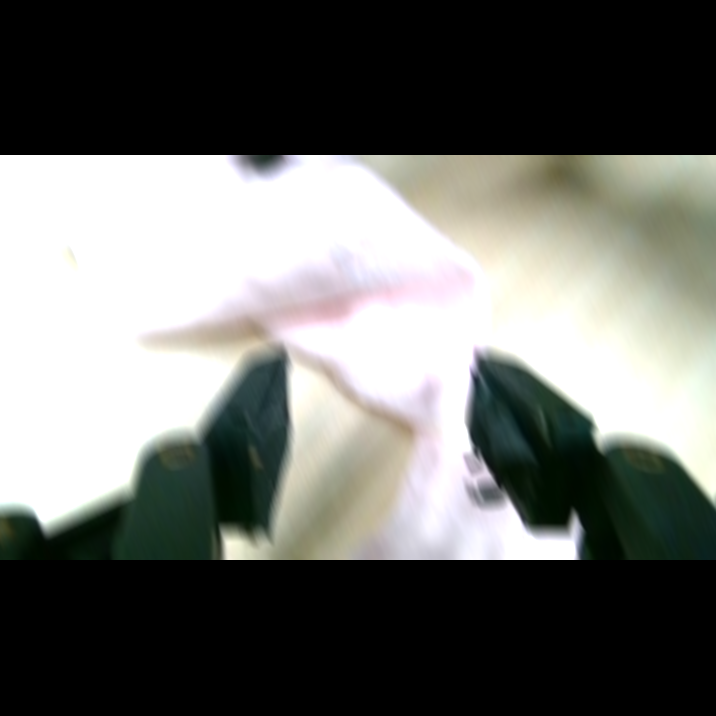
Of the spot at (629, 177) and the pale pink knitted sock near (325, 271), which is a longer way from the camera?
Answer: The spot at (629, 177).
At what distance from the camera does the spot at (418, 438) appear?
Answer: 126 millimeters.
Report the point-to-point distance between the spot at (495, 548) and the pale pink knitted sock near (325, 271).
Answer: 92 millimeters.
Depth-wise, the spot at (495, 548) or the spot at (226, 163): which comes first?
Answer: The spot at (495, 548).
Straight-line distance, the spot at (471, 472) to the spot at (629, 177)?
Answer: 151 millimeters.
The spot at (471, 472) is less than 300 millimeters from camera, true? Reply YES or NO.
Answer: YES.
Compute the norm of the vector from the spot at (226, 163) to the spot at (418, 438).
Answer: 118 millimeters.
